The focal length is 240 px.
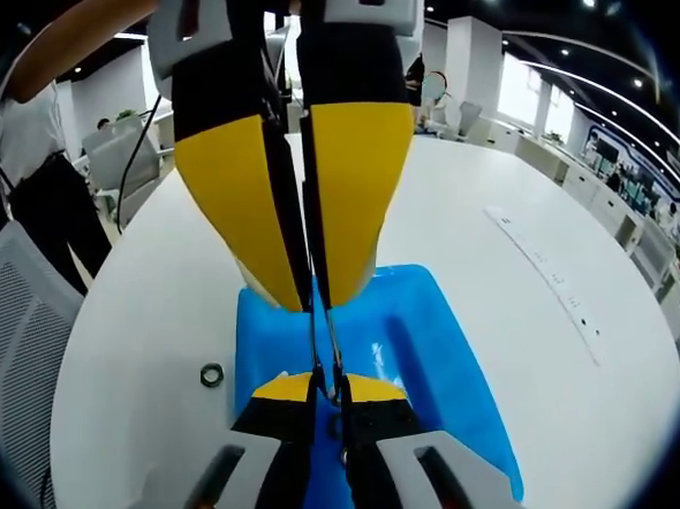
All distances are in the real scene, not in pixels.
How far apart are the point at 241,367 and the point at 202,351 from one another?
7.6 centimetres

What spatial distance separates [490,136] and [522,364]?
11.980 feet

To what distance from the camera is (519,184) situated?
477mm

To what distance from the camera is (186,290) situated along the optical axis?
19.6 centimetres

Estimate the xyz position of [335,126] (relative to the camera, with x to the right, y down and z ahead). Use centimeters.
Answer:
(-0.1, -2.5, 4.3)

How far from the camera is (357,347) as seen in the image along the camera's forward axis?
6.47 inches

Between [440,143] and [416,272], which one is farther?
[440,143]

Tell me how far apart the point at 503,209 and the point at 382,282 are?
34.2cm

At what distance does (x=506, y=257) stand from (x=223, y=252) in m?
0.33

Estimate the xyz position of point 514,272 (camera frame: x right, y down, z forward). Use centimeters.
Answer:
(20.7, 1.8, 23.5)

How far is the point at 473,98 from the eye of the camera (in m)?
2.96

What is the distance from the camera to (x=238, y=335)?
11.7cm

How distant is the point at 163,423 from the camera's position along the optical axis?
103 mm

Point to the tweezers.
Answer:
[322, 342]

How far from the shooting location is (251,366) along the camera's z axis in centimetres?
11.3

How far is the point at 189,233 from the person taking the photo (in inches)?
10.38

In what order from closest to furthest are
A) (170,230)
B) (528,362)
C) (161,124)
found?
(528,362) < (170,230) < (161,124)

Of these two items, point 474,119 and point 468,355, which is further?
point 474,119
